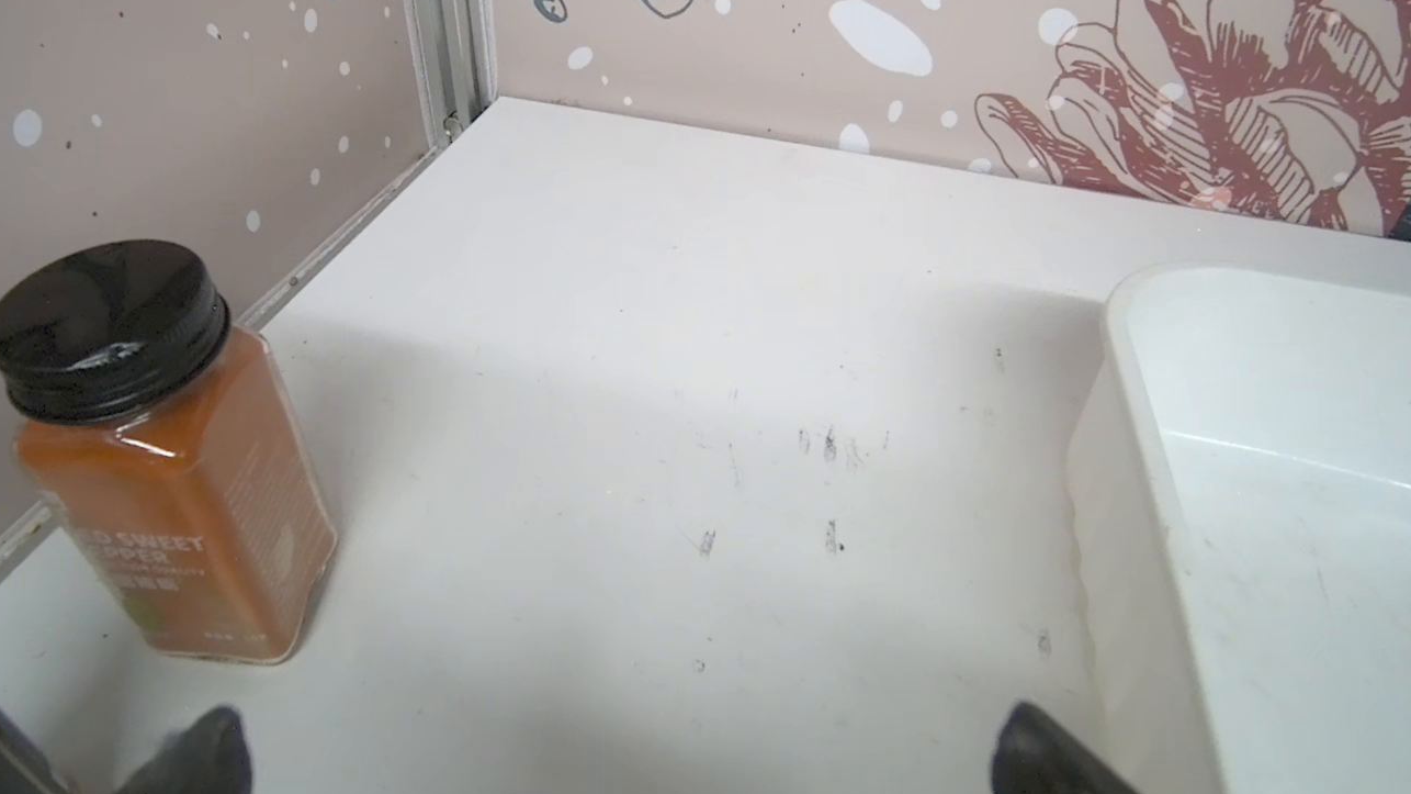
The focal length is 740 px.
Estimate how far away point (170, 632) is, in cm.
19.6
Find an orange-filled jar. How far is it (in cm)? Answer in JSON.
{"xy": [157, 446], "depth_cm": 15.5}
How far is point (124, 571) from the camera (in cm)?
17.9
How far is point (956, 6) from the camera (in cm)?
41.2
